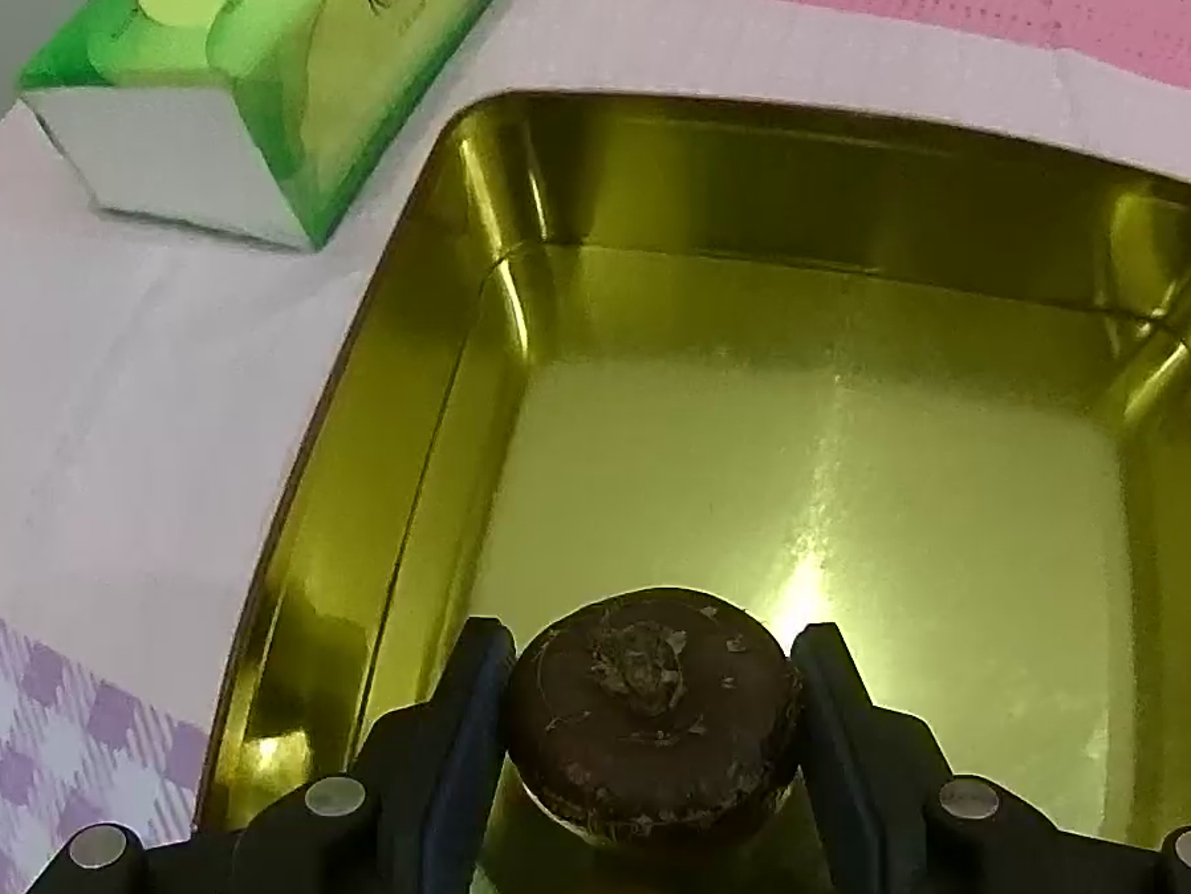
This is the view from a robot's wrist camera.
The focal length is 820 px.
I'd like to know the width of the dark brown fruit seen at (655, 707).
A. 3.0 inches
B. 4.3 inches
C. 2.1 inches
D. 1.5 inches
D. 1.5 inches
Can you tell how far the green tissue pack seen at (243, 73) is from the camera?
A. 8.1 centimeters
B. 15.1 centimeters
B. 15.1 centimeters
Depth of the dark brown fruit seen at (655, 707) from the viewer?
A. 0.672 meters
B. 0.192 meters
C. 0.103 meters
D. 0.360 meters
C. 0.103 meters
